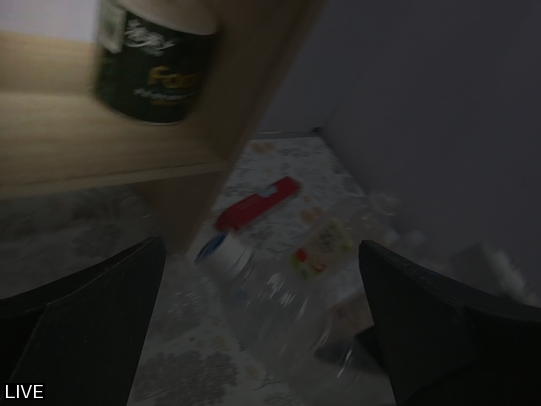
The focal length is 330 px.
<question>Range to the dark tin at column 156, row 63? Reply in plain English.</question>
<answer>The dark tin at column 156, row 63 sits about 286 mm away.</answer>
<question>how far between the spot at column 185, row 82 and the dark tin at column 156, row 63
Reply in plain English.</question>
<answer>The distance is about 35 mm.</answer>
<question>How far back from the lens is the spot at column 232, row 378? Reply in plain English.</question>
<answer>About 428 mm from the camera.</answer>
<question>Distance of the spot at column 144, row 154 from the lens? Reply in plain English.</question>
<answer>I'd say 307 mm.</answer>
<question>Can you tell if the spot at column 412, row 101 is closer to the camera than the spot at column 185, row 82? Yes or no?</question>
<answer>No</answer>
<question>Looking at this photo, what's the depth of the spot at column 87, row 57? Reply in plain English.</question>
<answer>Close to 355 mm.</answer>
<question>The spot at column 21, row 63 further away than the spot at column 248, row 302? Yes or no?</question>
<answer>Yes</answer>
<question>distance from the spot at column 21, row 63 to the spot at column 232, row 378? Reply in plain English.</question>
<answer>Best guess: 421 mm.</answer>
